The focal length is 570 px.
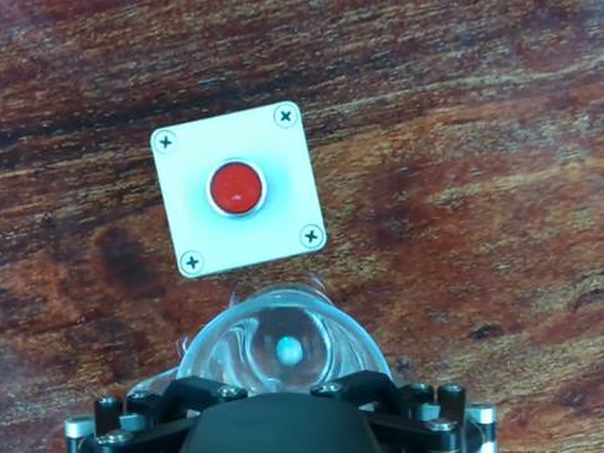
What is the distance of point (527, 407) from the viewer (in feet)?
1.21

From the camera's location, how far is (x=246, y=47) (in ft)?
1.18

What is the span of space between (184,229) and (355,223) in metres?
0.13

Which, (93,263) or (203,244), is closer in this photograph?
(203,244)

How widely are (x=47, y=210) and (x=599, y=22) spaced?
1.213 feet

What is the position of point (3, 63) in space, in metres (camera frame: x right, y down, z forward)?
(-0.187, -0.102, 0.353)

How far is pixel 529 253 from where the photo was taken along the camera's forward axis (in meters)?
0.37

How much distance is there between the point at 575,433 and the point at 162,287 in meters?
0.28

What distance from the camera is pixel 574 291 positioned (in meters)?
0.37

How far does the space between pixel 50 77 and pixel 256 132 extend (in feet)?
0.54

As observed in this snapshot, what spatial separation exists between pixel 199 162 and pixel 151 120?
101 millimetres

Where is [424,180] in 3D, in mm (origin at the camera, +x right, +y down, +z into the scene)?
(78, -29, 366)

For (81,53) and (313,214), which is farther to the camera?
(81,53)

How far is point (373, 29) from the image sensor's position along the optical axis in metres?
0.36

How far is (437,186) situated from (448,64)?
0.08 metres

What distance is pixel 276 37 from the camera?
1.183 feet

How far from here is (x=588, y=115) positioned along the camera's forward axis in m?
0.37

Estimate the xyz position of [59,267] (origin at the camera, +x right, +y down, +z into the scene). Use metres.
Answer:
(-0.154, 0.026, 0.356)

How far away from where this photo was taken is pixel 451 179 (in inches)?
14.43

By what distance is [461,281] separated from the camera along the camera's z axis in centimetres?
36.7

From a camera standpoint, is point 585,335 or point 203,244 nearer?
point 203,244
